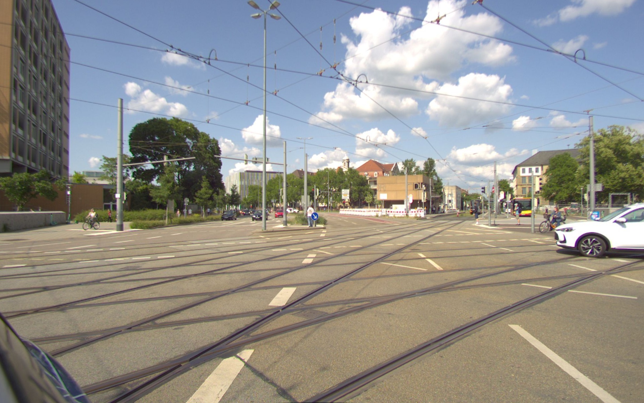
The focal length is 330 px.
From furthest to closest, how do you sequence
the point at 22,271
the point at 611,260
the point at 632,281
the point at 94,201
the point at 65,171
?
the point at 65,171
the point at 94,201
the point at 611,260
the point at 22,271
the point at 632,281

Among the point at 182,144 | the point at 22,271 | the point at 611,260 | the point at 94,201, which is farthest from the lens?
the point at 182,144

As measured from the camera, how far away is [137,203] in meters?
66.9

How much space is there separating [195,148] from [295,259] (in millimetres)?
68819

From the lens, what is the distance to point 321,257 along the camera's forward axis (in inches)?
433

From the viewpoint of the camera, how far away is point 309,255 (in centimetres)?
1133

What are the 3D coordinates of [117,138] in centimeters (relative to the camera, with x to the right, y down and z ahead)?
(-1670, -499, 2796)

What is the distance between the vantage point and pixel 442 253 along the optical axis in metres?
11.6

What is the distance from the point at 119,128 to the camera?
28.2 metres

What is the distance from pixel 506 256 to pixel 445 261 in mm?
2813

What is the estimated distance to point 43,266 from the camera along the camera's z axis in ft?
31.5

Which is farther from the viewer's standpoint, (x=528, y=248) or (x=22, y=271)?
(x=528, y=248)

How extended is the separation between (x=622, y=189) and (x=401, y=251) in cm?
9355

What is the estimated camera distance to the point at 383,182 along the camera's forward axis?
67.4m

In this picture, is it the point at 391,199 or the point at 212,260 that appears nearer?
the point at 212,260

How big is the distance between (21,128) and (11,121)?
6429 mm

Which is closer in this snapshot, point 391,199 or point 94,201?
point 94,201

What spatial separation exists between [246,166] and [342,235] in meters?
12.6

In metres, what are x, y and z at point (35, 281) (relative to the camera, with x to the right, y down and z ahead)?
(-6.17, 1.73, 7.32)

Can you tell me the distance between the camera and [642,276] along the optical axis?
7382mm

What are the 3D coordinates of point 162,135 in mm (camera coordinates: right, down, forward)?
(-30105, -12231, 65128)

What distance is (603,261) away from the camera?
31.7ft

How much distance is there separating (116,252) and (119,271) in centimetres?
498
